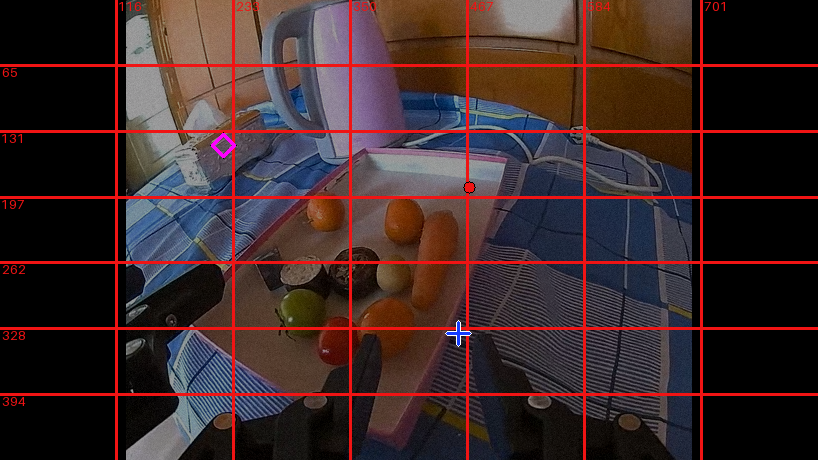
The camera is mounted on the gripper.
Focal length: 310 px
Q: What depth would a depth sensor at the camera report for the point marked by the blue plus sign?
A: 19.1 centimeters
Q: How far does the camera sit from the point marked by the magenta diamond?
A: 46.2 centimeters
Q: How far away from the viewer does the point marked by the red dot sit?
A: 32.5 centimeters
